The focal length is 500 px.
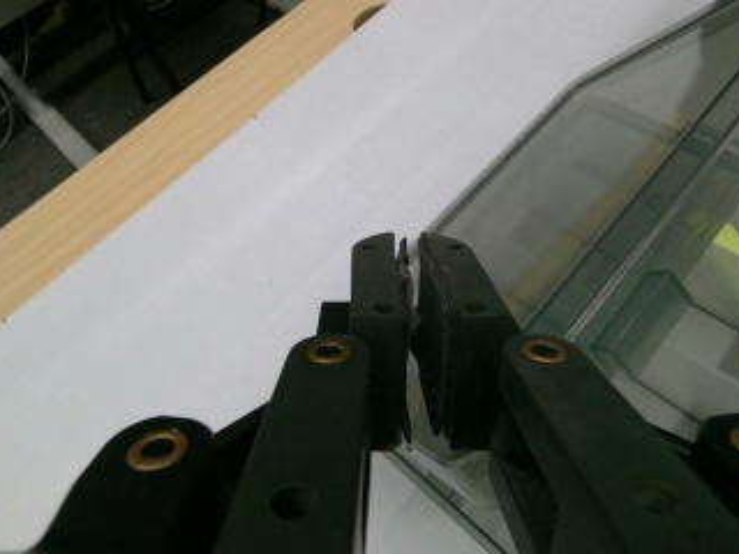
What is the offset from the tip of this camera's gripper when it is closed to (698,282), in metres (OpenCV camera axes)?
(0.136, -0.004, 0.109)

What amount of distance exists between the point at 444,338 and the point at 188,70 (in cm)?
160.1

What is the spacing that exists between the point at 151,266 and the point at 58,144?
4.369 ft

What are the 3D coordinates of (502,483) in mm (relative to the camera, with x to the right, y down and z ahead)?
(21, 32, 77)

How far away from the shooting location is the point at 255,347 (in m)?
0.260

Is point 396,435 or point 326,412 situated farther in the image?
point 396,435

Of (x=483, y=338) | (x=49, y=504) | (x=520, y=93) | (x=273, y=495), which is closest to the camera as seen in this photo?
(x=273, y=495)

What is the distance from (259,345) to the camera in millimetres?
260

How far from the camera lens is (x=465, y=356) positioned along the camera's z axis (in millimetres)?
83

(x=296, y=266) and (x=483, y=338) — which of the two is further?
(x=296, y=266)

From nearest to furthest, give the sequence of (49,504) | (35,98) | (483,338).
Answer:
1. (483,338)
2. (49,504)
3. (35,98)

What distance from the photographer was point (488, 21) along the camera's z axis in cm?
35.5

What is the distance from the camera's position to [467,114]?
0.315 m

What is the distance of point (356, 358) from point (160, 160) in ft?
1.149

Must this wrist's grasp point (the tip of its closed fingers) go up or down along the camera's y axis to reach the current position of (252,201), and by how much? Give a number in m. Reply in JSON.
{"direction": "up", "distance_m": 0.053}

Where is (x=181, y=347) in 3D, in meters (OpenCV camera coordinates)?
(-0.100, 0.038, 0.267)

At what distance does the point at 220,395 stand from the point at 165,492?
20.5cm

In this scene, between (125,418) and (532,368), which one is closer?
(532,368)

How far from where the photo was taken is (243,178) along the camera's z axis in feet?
1.049

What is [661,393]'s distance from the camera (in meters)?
0.213

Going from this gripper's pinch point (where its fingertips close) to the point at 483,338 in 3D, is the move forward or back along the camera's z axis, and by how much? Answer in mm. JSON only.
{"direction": "back", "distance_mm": 30}

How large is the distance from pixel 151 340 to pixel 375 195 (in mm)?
150

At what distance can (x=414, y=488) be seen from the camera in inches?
8.42

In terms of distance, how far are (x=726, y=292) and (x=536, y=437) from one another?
20.2 centimetres

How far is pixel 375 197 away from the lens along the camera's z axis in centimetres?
29.5

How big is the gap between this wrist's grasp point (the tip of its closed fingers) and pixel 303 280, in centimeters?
16.9

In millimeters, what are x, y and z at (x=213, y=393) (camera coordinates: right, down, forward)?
(-78, 58, 251)
